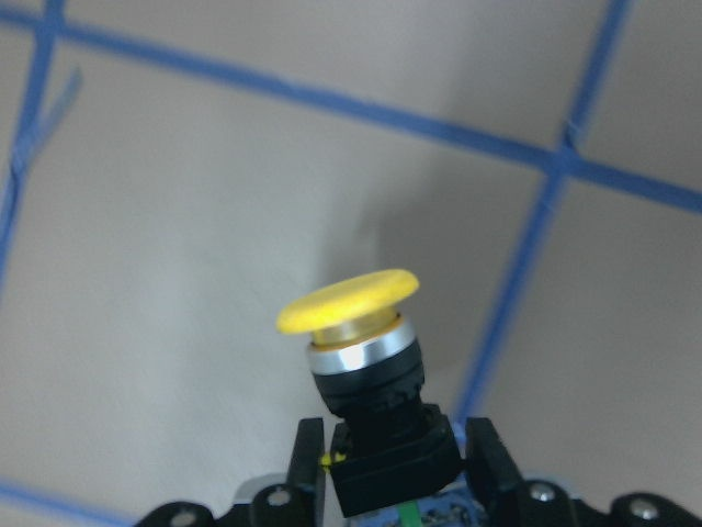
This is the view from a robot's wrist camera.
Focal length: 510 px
The distance from the camera to the spot at pixel column 278, row 502 is 11.0 centimeters.
In camera coordinates, the spot at pixel column 534, row 452 has a depth of 27.5 centimeters.
The camera sees the spot at pixel column 497, row 166 at a depth of 25.4 centimeters.
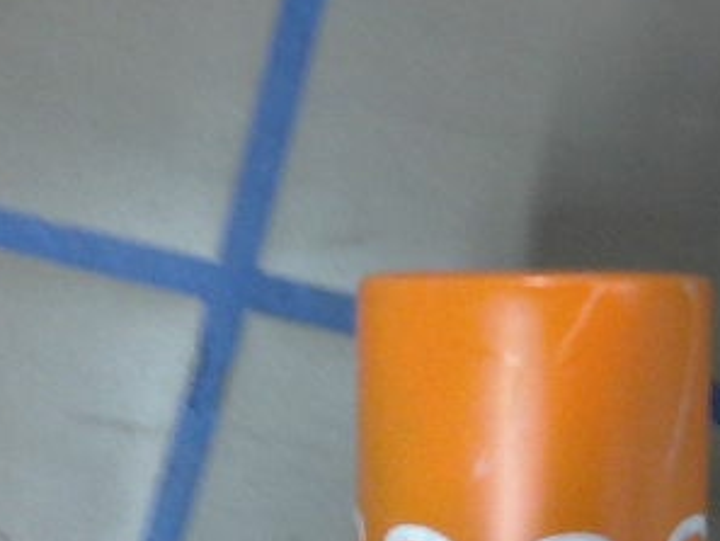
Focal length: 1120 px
The distance from the camera to the spot at pixel column 369, row 49 is 26.6 centimeters.
In camera coordinates, the spot at pixel column 98, row 81 has a depth of 27.4 centimeters.
The camera sees the spot at pixel column 156, row 331 at a depth of 27.5 centimeters.
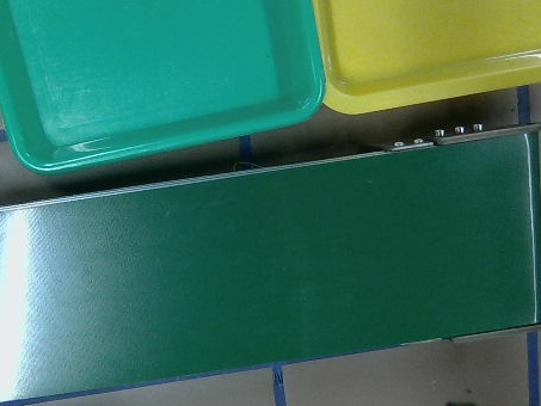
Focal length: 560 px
The distance from the camera to the spot at pixel column 497, row 375 is 52.7 centimeters.
In camera coordinates, the spot at pixel column 486, row 112 has a depth of 48.2 centimeters.
The camera sees the spot at pixel column 69, row 300 at a depth of 40.7 centimeters.
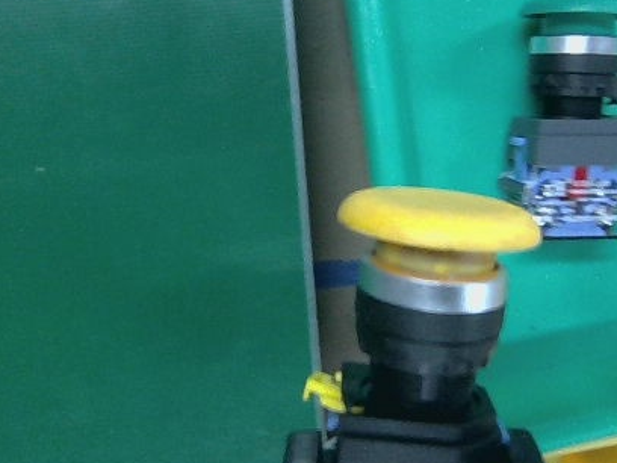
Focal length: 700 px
The distance from the camera to the spot at pixel column 319, row 18 is 23.7 centimeters.
In camera coordinates, the spot at pixel column 611, row 203 has a depth of 22.5 centimeters.
The camera sees the spot at pixel column 150, row 428 at a depth of 18.5 centimeters.
